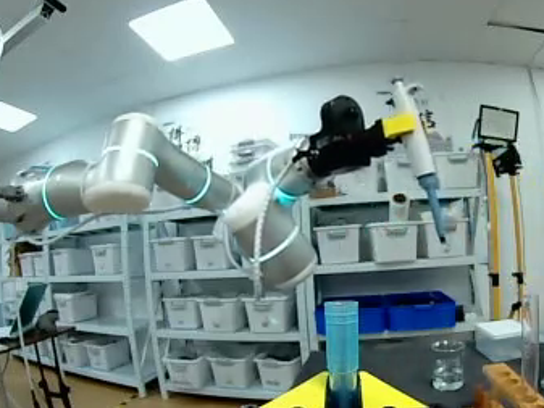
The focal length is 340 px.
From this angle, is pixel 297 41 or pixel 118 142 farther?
pixel 297 41

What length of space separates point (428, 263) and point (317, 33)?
5.993 feet

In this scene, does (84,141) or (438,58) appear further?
(84,141)

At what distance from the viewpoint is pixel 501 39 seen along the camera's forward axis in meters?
2.021

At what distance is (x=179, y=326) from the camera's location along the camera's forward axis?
2344mm

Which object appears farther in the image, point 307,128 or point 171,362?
point 307,128

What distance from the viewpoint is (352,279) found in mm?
2473

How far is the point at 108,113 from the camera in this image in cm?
336.3

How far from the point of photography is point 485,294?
2.075 metres

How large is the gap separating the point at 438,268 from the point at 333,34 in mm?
1957

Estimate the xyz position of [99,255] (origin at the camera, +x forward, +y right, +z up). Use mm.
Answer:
(2519, -1434, -361)

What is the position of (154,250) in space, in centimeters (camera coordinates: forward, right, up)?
(248.5, -91.0, -32.5)

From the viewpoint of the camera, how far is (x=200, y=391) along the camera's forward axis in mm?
2132

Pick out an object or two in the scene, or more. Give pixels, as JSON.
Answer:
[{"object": "beaker", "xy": [447, 363]}]

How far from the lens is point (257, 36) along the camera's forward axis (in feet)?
7.807

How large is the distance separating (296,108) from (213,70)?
2.675ft

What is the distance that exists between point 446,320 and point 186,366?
1.755 meters

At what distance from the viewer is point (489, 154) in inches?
67.49
